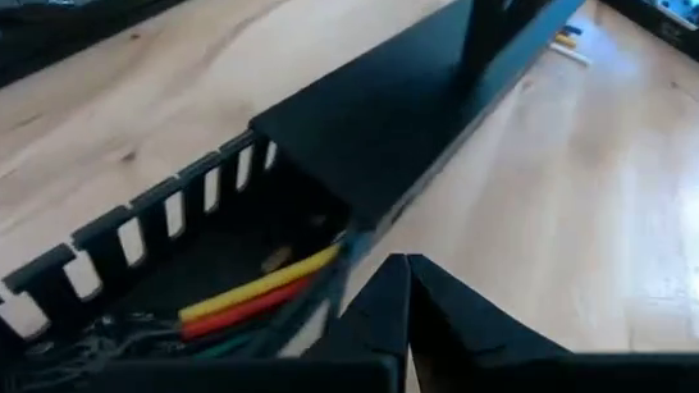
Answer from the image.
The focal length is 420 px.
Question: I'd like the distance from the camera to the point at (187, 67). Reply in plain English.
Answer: Close to 18.8 centimetres.

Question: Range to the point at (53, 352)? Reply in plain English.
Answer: Roughly 11.5 centimetres from the viewpoint.

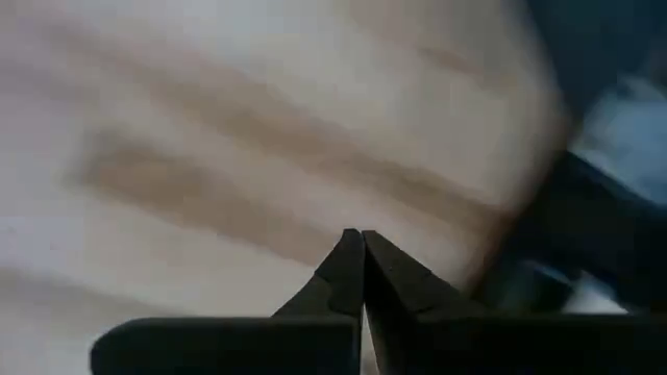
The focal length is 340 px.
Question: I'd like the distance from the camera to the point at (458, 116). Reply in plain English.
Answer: Close to 16.4 centimetres.

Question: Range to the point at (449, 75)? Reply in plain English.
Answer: Roughly 15.8 centimetres from the viewpoint.

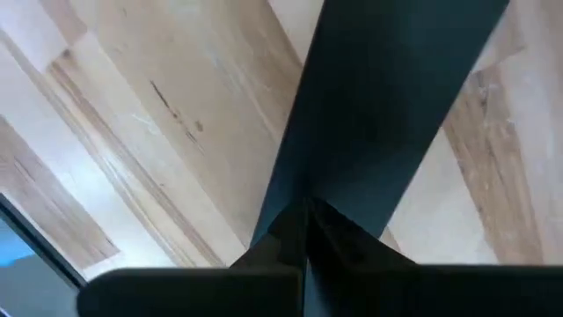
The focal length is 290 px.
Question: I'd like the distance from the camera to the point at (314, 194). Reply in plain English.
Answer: Close to 13.0 centimetres.

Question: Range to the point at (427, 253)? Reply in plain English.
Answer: Roughly 15.3 centimetres from the viewpoint.

